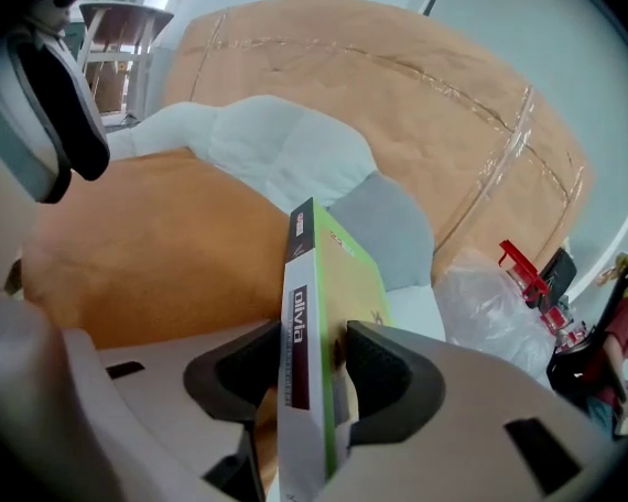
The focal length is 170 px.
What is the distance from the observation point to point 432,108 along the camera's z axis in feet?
0.93

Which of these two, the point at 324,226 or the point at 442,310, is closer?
the point at 324,226

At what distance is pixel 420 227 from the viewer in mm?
276

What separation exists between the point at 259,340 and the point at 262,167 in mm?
374

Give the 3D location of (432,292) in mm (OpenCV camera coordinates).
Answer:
(212, 77, 259)

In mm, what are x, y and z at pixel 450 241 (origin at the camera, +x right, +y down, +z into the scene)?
(395, -23, 403)

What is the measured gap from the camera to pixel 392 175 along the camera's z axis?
40.2 centimetres

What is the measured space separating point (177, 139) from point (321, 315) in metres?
0.49

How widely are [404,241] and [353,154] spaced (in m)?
0.22

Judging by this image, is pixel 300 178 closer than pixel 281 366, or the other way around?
pixel 281 366

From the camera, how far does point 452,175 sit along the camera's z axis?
1.101 ft

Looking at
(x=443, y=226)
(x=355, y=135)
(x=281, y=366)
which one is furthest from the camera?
(x=443, y=226)

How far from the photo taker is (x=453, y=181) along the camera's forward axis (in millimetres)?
340

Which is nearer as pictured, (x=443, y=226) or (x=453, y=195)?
(x=453, y=195)

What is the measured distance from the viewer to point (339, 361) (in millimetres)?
91

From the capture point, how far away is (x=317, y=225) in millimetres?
127

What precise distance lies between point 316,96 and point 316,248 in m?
0.52

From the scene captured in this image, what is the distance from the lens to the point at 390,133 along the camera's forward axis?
1.171 ft

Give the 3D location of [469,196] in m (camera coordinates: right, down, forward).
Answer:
(0.419, -0.142, 0.334)

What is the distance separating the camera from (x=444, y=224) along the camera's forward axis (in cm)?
39.3

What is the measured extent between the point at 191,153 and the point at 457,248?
2.437 ft

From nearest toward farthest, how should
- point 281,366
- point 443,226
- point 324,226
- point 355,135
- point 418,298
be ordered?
point 281,366 → point 324,226 → point 418,298 → point 355,135 → point 443,226

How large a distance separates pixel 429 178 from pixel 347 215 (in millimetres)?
272
